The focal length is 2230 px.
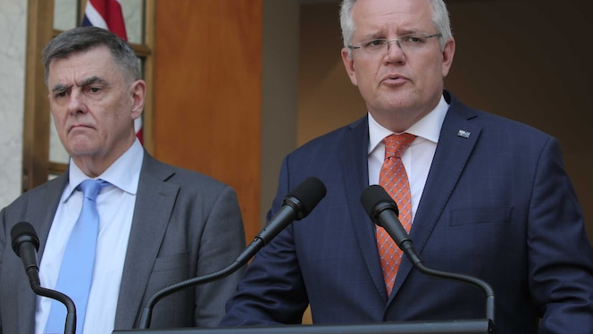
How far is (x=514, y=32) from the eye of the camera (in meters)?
19.9

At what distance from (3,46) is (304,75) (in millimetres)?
8557

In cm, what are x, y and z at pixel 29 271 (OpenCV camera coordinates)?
(-58, 23, 484)

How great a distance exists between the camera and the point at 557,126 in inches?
802

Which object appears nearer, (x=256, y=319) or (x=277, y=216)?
(x=277, y=216)

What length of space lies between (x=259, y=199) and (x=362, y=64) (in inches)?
210

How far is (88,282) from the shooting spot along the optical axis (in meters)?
6.22

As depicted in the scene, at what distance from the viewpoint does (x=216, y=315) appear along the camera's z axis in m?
6.18

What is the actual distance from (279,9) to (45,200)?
6.37m

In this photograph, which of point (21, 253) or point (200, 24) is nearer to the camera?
point (21, 253)

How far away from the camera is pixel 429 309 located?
5.08 m

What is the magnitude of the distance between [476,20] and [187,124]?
995cm

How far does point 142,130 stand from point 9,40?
2.34ft

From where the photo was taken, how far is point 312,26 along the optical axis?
16964 millimetres

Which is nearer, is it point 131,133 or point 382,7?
point 382,7

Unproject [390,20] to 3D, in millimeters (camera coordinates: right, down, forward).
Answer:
(234, -362, 5540)

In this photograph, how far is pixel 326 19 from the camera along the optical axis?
16838 mm

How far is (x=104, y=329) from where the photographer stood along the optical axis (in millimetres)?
6092

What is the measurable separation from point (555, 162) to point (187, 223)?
1.54 metres

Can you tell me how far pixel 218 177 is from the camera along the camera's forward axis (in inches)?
407

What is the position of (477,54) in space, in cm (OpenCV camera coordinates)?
(161, -100, 1992)

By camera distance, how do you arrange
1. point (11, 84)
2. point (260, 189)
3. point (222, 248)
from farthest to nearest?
point (260, 189), point (11, 84), point (222, 248)

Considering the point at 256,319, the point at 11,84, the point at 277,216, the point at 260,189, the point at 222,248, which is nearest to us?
the point at 277,216
